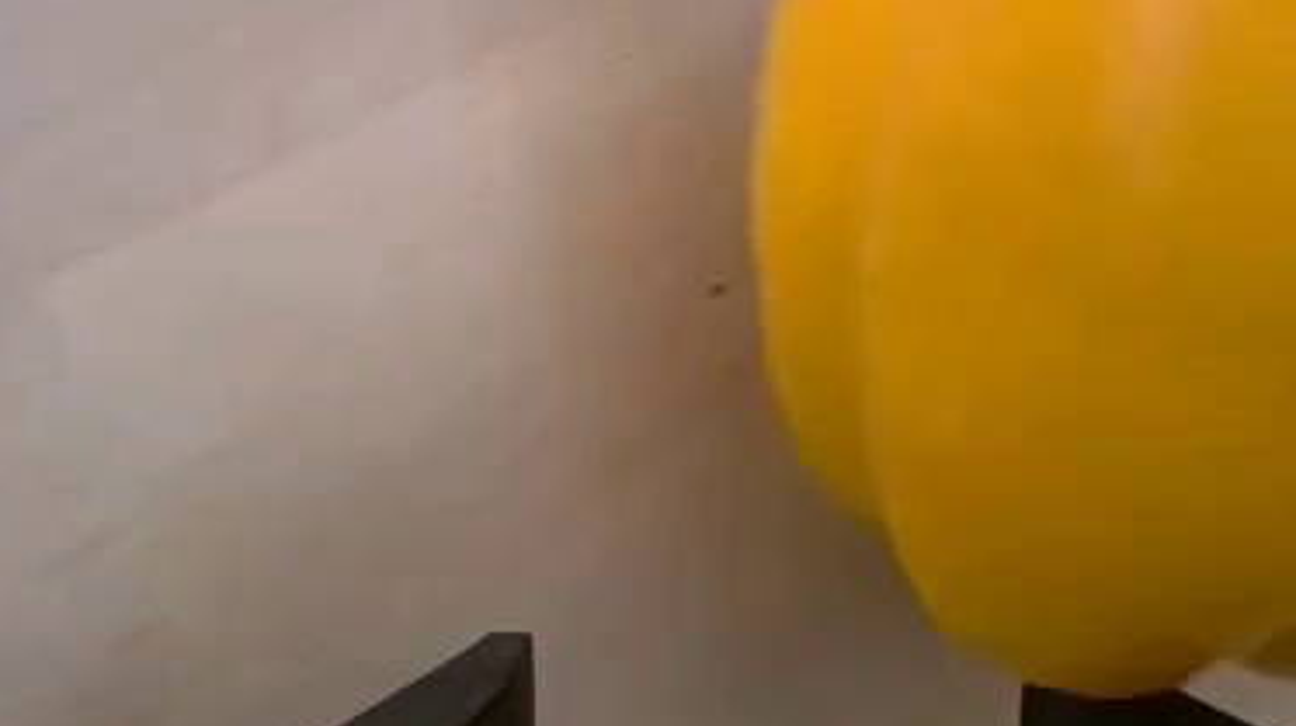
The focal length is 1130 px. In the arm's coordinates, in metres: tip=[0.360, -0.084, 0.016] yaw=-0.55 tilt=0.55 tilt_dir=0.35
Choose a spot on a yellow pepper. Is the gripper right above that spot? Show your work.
Yellow pepper: at (1252, 130)
Where the gripper would land: (648, 667)
Gap right in the image ≈ 0.007 m
Gap up in the image ≈ 0.037 m
Image right, in the arm's axes = (cos(yaw), sin(yaw)) = (cos(-0.55), sin(-0.55)) = (0.853, -0.523)
Image up, in the arm's axes = (-sin(yaw), cos(yaw)) = (0.523, 0.853)
Move = gap right * image right + gap up * image up = 0.007 * (0.853, -0.523) + 0.037 * (0.523, 0.853) = (0.025, 0.028) m
New position = tip + move = (0.360, -0.084) + (0.025, 0.028) = (0.385, -0.056) m
Length of the move = sqrt(0.025^2 + 0.028^2) = 0.038 m
Lined up (within 0.02 m)? 0.038 >= 0.02, so no
